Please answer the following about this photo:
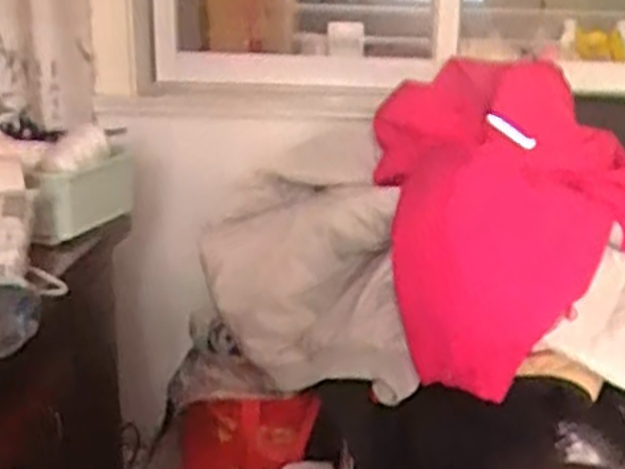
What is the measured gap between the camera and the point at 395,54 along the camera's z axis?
1894 millimetres

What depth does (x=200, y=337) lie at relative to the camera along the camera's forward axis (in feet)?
5.068

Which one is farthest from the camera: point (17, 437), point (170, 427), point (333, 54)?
point (333, 54)

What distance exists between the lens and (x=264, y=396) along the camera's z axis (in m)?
1.362

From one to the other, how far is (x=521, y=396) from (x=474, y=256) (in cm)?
20.5

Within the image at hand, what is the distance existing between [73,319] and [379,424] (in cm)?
45.9

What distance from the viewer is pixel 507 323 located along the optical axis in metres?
1.175

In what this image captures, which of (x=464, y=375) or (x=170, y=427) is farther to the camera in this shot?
(x=170, y=427)

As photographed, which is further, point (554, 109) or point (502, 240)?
point (554, 109)

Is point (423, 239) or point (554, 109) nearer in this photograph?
point (423, 239)

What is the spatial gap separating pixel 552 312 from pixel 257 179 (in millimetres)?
541

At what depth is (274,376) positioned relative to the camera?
1.338 meters

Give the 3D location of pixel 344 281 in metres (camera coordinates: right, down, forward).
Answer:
(0.050, 0.072, 1.346)

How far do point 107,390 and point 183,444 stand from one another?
0.236 m

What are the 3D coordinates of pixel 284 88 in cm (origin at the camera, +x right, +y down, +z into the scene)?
(-6.6, -34.2, 205.9)

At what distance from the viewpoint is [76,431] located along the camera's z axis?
1.308 m

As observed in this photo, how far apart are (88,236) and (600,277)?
782 millimetres

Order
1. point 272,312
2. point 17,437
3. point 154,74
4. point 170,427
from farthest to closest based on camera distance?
point 154,74, point 170,427, point 272,312, point 17,437

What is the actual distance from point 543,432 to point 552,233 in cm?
27.1

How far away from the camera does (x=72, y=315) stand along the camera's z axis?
126.1 cm

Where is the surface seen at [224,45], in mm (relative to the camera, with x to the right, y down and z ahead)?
(-225, -483, 2262)

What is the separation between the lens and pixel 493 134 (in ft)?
4.435

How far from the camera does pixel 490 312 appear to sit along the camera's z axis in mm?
1178
